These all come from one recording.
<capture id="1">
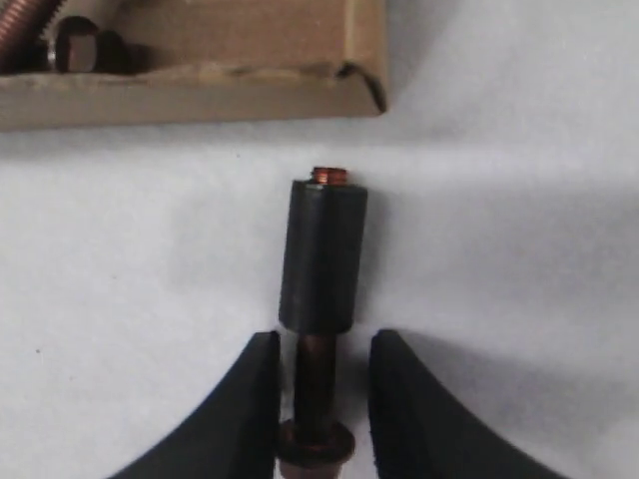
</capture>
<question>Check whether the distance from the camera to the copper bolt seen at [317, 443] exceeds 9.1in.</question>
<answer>No.</answer>
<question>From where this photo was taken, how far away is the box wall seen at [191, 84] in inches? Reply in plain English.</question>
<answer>Its depth is about 3.2in.</answer>
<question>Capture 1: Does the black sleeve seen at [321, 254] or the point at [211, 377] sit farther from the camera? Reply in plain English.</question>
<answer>It's the point at [211, 377].</answer>
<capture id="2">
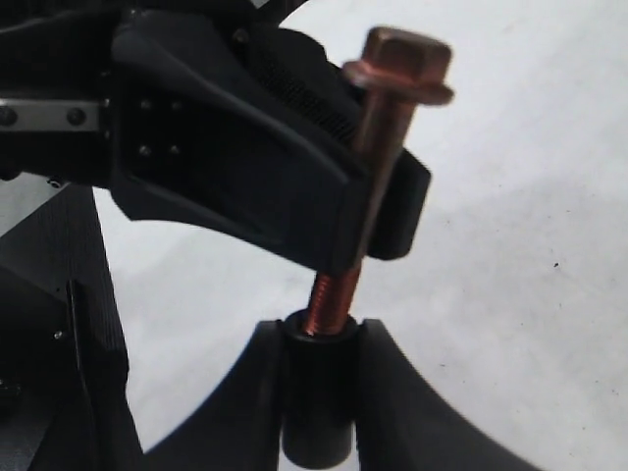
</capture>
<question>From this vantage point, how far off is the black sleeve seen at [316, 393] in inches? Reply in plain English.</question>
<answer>Looks like 4.1in.</answer>
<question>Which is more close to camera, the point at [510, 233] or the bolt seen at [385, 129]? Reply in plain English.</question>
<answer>The bolt seen at [385, 129] is the nearer one.</answer>
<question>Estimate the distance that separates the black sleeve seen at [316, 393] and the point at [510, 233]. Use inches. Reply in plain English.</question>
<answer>Straight line: 10.1in.</answer>
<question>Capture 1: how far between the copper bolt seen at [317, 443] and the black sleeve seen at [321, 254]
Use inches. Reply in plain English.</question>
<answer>1.7in or so.</answer>
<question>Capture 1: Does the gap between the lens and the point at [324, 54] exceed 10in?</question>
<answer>No.</answer>
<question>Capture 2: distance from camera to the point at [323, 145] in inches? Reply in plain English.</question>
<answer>The point at [323, 145] sits about 3.9in away.</answer>
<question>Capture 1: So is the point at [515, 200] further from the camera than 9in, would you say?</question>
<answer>No.</answer>
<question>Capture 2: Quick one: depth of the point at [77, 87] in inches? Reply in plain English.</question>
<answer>Roughly 4.8in from the viewpoint.</answer>
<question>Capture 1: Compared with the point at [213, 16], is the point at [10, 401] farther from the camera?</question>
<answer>Yes.</answer>
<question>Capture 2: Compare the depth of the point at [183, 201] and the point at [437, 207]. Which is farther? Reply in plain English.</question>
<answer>The point at [437, 207], I'd say.</answer>
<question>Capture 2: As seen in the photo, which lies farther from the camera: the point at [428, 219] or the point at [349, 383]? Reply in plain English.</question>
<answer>I'd go with the point at [428, 219].</answer>
